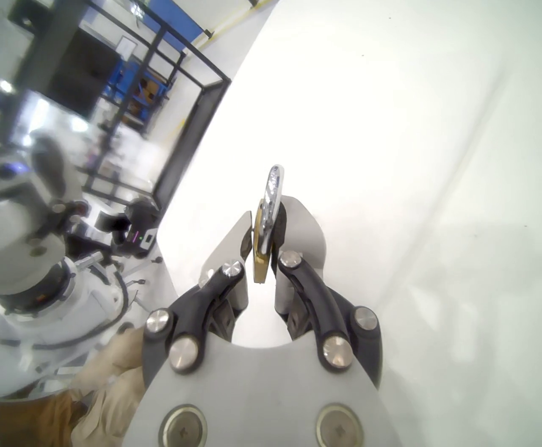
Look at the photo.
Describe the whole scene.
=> A robot gripper with black and grey fingers holds a small brass-coloured padlock over a plain white surface. To the left are part of a white robot arm, some cables and a dark metal frame. Blue objects and workshop equipment appear in the background.
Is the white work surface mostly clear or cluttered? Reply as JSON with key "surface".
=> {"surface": "clear"}
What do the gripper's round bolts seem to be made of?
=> Shiny silver metal
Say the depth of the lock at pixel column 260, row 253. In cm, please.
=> 9.1cm.
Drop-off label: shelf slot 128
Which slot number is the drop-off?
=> Slot 128
